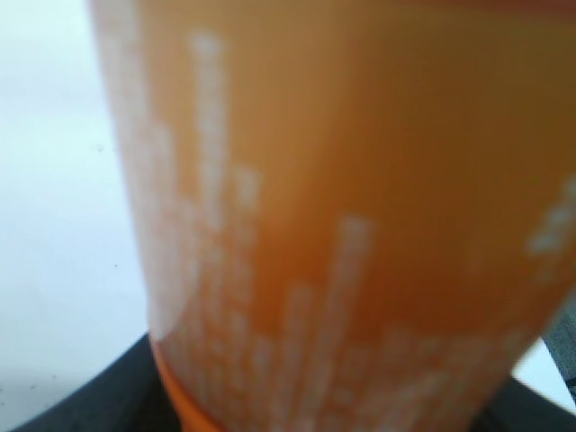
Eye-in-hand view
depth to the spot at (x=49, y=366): 16 centimeters
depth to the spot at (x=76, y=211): 20 centimeters
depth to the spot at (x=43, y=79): 25 centimeters
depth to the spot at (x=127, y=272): 19 centimeters
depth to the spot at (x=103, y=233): 20 centimeters
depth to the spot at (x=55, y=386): 15 centimeters
